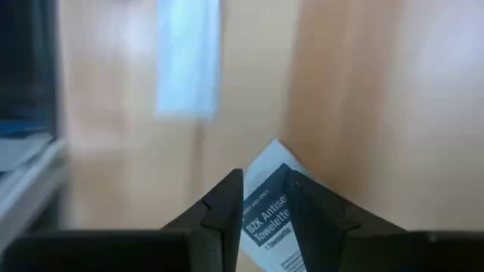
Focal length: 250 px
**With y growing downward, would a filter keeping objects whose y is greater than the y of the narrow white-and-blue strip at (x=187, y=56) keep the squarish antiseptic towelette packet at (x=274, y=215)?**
yes

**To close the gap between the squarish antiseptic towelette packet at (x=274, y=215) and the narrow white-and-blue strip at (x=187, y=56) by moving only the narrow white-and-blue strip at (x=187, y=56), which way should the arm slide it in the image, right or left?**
right

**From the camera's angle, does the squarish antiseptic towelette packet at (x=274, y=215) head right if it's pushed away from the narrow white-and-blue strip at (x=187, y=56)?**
yes

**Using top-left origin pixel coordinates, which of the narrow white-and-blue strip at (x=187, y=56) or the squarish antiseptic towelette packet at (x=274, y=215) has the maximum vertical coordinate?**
the squarish antiseptic towelette packet

